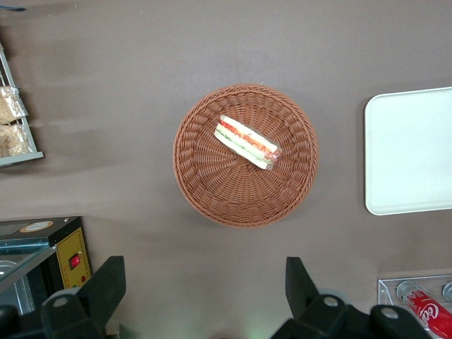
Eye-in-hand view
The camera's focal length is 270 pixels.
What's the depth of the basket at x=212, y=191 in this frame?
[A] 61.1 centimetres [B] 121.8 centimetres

A

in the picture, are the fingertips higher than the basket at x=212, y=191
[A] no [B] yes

A

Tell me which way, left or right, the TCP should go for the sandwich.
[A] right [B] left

A

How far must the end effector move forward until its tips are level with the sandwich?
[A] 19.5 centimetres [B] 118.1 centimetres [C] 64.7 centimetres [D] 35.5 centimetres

D

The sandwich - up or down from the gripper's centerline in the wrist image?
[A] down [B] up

B

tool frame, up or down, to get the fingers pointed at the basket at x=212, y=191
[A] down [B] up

A

